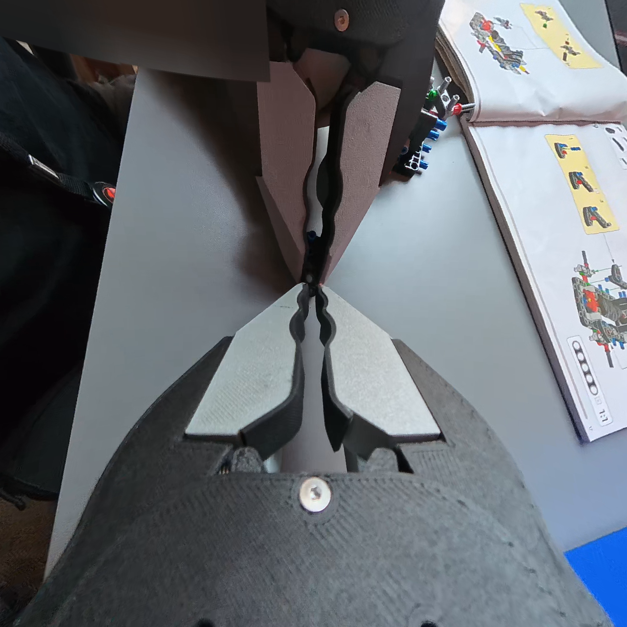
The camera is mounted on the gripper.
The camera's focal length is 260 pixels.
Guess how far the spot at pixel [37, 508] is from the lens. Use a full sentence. The spot at pixel [37, 508] lies at roughly 632 millimeters from the camera.
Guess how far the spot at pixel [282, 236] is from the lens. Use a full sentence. The spot at pixel [282, 236] lies at roughly 143 millimeters from the camera.
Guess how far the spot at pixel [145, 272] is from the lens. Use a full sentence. The spot at pixel [145, 272] lies at roughly 153 millimeters from the camera.
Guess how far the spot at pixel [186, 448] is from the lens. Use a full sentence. The spot at pixel [186, 448] lies at roughly 61 millimeters from the camera.
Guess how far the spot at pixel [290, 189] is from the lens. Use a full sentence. The spot at pixel [290, 189] lies at roughly 128 millimeters from the camera.
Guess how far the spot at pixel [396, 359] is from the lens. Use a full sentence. The spot at pixel [396, 359] lies at roughly 87 millimeters from the camera.
